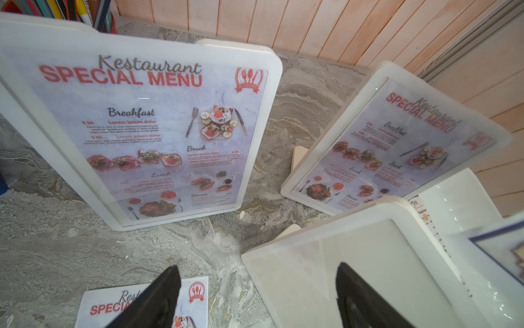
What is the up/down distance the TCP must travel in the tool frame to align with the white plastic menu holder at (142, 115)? up by 0.061 m
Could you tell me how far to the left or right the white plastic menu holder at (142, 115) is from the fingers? left by 0.080 m
